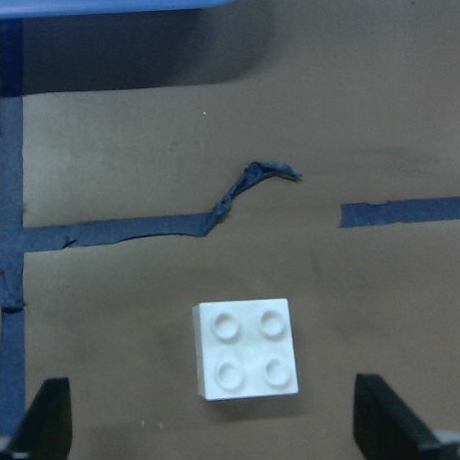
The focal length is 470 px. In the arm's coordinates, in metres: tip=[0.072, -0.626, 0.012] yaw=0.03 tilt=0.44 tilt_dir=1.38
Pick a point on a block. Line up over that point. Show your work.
Block: pixel (244, 337)
Going straight down, the gripper lands at: (209, 387)
Error right in the picture ~ 0.012 m
Error up in the picture ~ 0.016 m
Picture right, in the arm's axes = (cos(yaw), sin(yaw)) = (cos(0.03), sin(0.03)) = (1.000, 0.030)
Picture up, in the arm's axes = (-sin(yaw), cos(yaw)) = (-0.030, 1.000)
Move = error right * picture right + error up * picture up = 0.012 * (1.000, 0.030) + 0.016 * (-0.030, 1.000) = (0.012, 0.016) m
Goal = tip + move = (0.072, -0.626) + (0.012, 0.016) = (0.084, -0.610) m
Length of the move = sqrt(0.012**2 + 0.016**2) = 0.02000 m
Lined up before moving (within 0.02 m)? 0.02000 >= 0.02, so no
